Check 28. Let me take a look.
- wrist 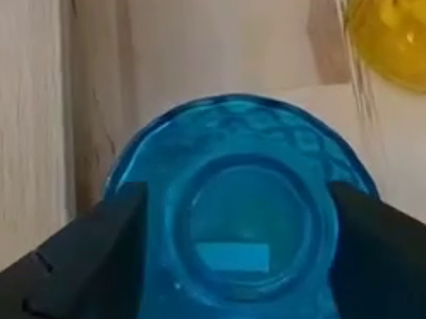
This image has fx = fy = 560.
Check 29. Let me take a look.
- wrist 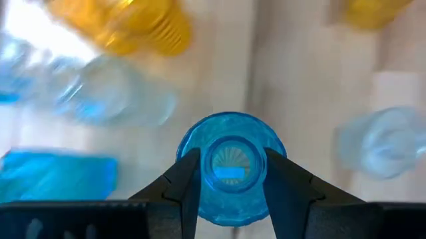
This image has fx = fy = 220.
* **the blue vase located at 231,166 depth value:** 10 centimetres
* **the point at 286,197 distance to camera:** 8 centimetres
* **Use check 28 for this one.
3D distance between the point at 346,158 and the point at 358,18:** 10 centimetres
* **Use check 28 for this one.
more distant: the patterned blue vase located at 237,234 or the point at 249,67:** the point at 249,67
